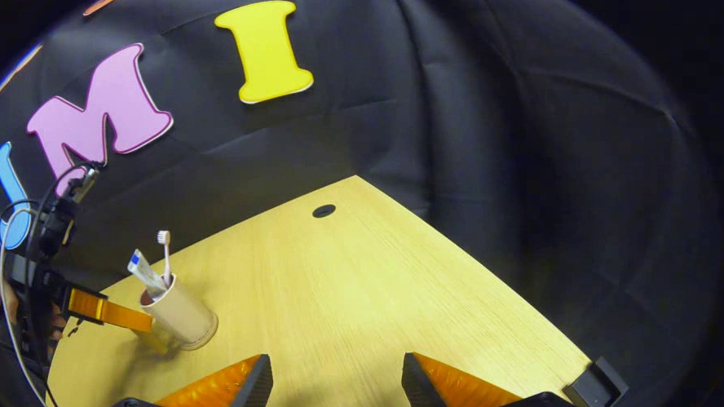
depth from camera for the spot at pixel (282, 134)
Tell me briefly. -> I'd say 58 cm.
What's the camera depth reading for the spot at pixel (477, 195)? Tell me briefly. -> The spot at pixel (477, 195) sits about 60 cm away.
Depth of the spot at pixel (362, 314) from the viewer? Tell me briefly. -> Its depth is about 29 cm.
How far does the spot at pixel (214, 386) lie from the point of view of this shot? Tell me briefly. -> The spot at pixel (214, 386) sits about 8 cm away.
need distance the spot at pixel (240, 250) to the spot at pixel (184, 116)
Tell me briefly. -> 37 cm or so.
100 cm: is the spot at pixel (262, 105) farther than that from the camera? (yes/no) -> No
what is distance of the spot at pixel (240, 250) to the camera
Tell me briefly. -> Roughly 51 cm.
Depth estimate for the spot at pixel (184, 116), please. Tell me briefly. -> Roughly 45 cm.
